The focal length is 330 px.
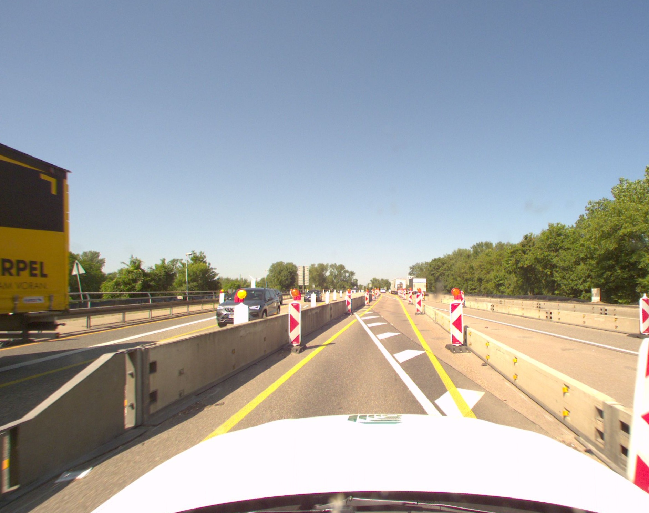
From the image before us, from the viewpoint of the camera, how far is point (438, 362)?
21.6 feet

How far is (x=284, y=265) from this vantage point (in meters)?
77.6

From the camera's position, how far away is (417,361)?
6693mm

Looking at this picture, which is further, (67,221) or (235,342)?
(67,221)

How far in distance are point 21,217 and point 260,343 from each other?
486 cm

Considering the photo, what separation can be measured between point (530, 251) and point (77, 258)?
145ft

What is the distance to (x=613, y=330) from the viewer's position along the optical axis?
9910mm

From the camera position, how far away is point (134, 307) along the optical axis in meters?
16.2

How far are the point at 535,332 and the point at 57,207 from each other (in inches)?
514

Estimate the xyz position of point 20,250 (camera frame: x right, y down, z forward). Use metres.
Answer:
(-5.45, -0.05, 6.99)

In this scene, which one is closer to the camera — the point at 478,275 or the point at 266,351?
the point at 266,351

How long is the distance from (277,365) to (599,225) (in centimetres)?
3000

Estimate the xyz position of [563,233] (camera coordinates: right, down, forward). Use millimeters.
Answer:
(27344, -2607, 35115)

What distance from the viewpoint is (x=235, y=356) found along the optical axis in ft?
20.2

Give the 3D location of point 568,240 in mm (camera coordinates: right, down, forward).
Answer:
(27204, -1791, 33963)

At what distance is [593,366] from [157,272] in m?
28.4

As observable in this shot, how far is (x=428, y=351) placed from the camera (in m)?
7.87

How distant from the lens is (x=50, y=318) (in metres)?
8.26

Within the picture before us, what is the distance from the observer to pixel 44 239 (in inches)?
296

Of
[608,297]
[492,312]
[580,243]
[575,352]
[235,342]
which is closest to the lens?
[235,342]

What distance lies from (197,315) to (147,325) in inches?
222

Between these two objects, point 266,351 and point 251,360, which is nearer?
point 251,360

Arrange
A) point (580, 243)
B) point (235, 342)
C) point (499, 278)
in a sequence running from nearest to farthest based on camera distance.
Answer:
point (235, 342) → point (580, 243) → point (499, 278)
